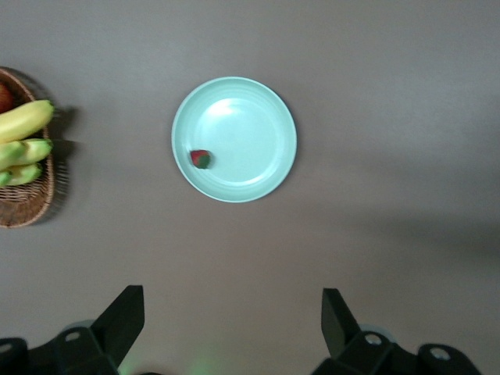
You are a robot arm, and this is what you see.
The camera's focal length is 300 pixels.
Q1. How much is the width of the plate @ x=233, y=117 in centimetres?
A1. Roughly 20.0 centimetres.

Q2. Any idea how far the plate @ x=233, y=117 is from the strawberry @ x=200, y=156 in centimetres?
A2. Roughly 8.3 centimetres.

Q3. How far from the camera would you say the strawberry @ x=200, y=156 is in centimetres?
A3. Roughly 48.8 centimetres.

